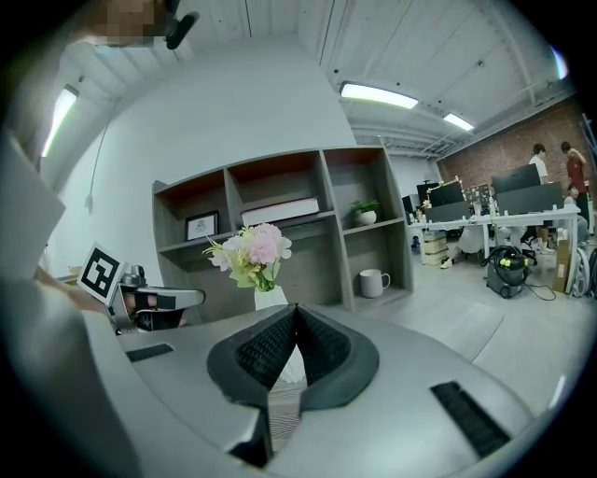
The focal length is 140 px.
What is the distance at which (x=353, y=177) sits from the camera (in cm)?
55.5

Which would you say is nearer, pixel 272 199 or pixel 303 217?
pixel 303 217

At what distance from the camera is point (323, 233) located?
1.754ft

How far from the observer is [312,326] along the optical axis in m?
0.09

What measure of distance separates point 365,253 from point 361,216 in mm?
170

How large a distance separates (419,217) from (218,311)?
371.0 centimetres

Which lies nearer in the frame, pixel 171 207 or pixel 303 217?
pixel 303 217

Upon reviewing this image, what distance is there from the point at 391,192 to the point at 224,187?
0.65 meters

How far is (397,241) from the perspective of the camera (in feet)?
1.58

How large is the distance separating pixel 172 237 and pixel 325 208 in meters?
0.61

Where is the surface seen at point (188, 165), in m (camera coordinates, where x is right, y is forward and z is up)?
(-0.507, 0.516, 0.324)

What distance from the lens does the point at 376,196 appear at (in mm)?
554

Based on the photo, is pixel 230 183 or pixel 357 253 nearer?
pixel 230 183

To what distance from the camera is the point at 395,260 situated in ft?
1.67

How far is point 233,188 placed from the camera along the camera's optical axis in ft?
1.44

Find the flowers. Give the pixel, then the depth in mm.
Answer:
(253, 248), 175 mm

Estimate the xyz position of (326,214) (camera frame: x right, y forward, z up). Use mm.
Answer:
(82, 414, 64)

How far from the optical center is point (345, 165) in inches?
21.61
